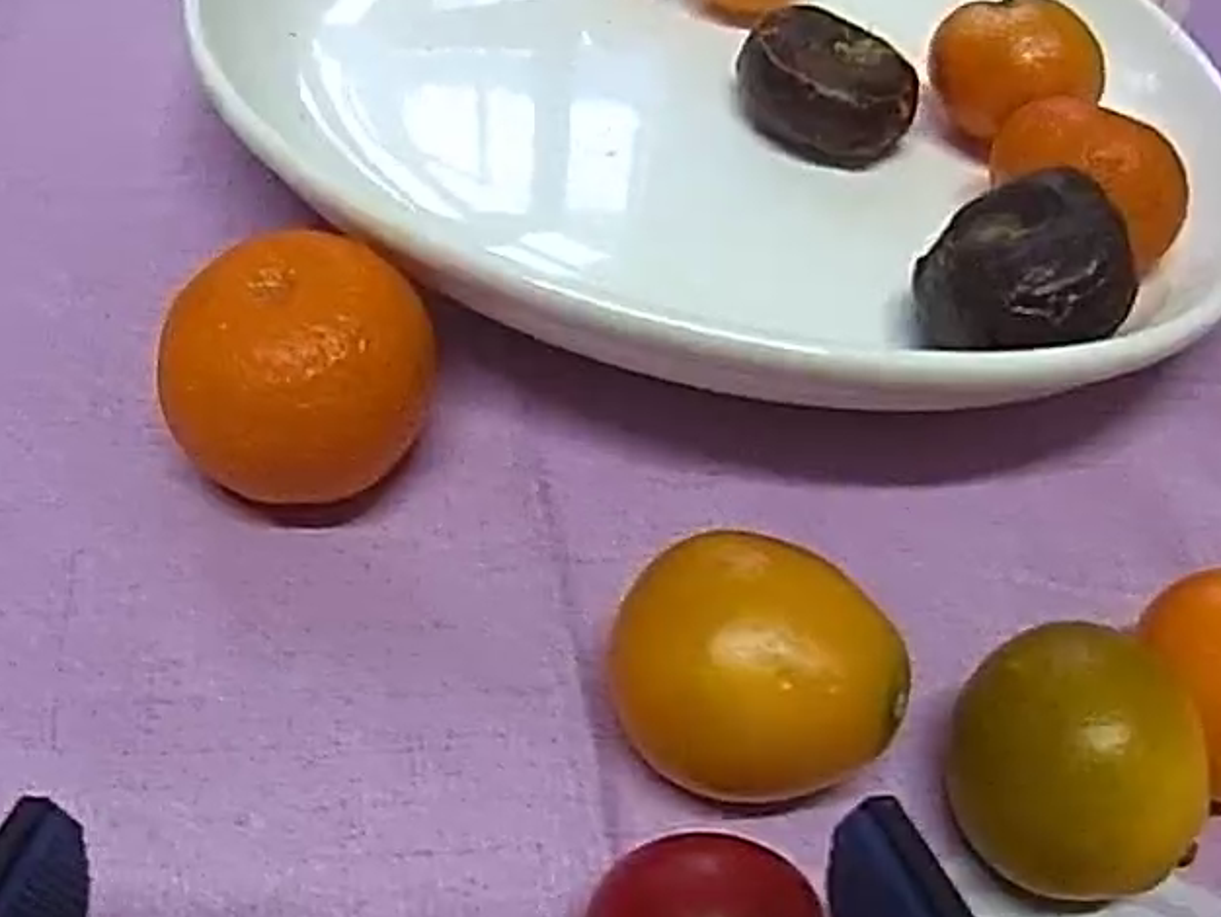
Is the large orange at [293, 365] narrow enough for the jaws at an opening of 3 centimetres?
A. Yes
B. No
B.
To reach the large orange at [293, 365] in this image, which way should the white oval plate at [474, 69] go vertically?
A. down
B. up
A.
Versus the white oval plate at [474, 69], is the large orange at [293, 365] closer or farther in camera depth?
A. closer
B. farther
A.
